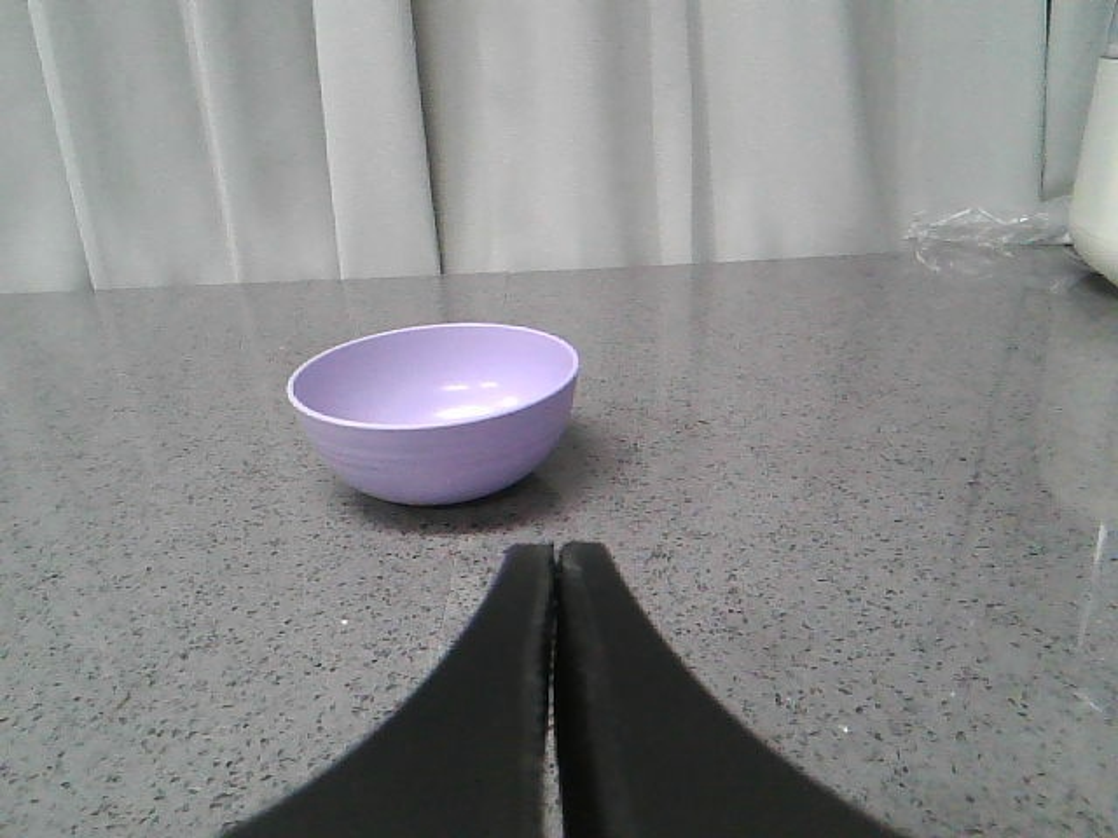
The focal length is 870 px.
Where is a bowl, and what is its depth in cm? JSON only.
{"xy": [409, 440], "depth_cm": 34.4}
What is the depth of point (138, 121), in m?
0.776
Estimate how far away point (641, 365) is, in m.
0.558
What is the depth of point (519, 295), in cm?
73.3
